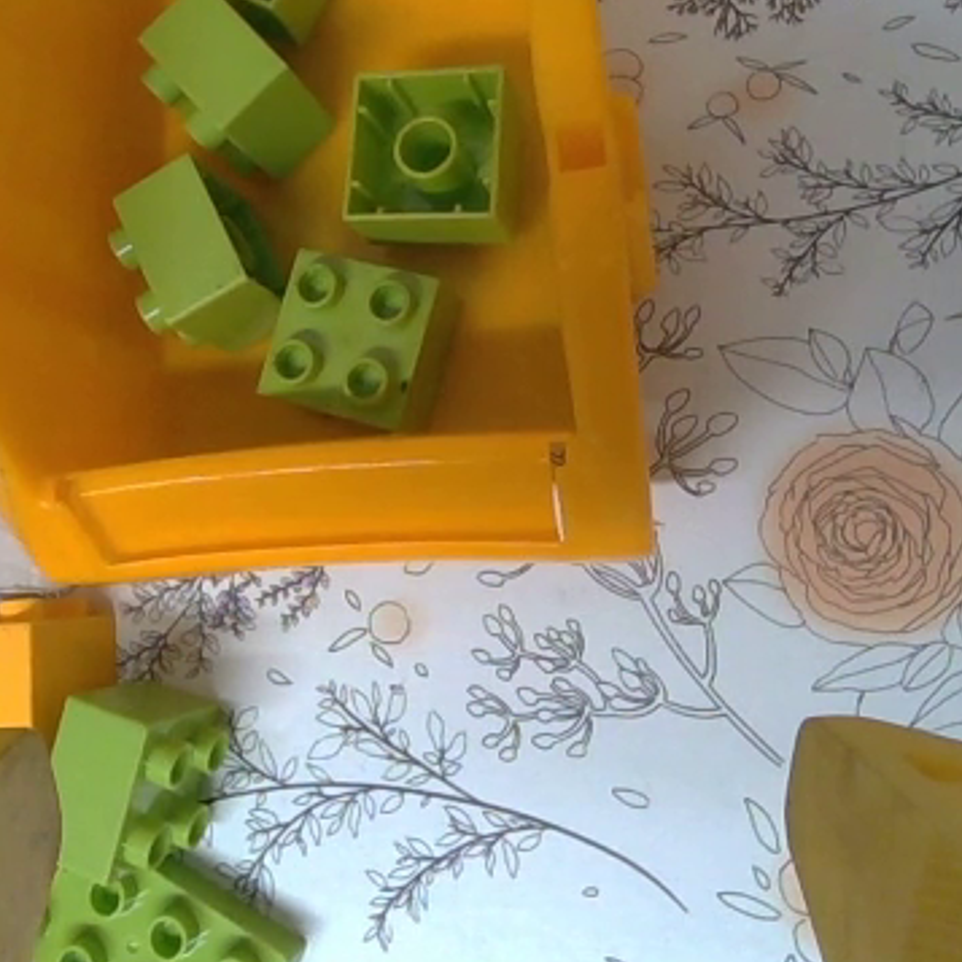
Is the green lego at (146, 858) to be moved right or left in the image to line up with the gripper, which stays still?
right

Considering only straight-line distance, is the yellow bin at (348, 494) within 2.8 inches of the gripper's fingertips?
No

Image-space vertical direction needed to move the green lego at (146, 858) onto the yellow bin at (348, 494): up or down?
up

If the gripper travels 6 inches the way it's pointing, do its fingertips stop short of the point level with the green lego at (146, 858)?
No

